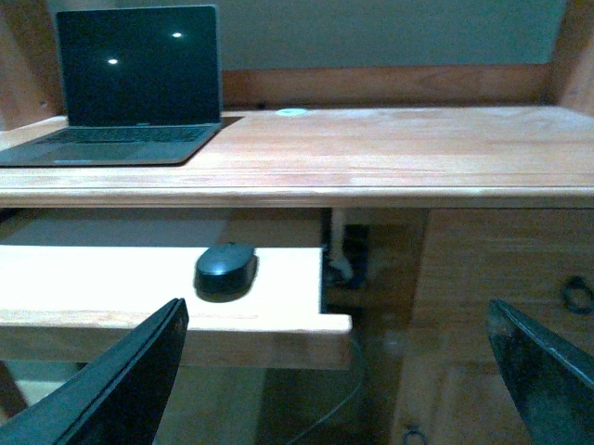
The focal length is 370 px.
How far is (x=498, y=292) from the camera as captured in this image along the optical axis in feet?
1.510

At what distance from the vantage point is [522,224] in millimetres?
415

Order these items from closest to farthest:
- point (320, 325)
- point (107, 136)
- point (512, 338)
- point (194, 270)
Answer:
point (512, 338) → point (320, 325) → point (194, 270) → point (107, 136)

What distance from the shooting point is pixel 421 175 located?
0.441 metres

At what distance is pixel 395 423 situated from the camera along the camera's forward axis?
62.4 centimetres

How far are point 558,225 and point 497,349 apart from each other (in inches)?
15.69

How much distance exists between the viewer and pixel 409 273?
1.597 feet

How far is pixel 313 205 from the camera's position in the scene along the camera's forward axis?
0.422m

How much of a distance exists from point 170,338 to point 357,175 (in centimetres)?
38.3

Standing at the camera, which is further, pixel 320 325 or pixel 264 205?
pixel 264 205

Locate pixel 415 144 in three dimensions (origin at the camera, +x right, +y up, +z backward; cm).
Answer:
(18.0, 12.6, -56.2)

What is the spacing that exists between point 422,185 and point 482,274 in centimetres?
14.0

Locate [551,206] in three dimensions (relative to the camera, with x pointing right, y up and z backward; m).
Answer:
(0.279, 0.023, -0.401)

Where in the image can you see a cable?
(334, 412)

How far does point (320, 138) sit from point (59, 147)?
41.9cm

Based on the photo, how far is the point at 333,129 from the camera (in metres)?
0.662

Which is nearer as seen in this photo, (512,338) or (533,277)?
(512,338)

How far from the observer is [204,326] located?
310mm
